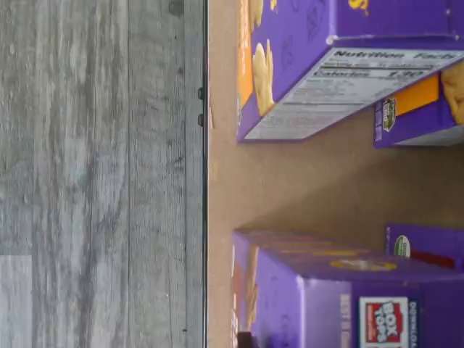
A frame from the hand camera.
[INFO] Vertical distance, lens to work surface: 31 centimetres
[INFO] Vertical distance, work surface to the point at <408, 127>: 5 centimetres
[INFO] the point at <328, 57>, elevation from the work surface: 19 centimetres
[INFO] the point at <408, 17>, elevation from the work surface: 20 centimetres
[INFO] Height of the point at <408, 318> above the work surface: 20 centimetres
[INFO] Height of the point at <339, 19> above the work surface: 20 centimetres
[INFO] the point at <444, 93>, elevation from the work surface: 9 centimetres
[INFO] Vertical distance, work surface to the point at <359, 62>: 18 centimetres
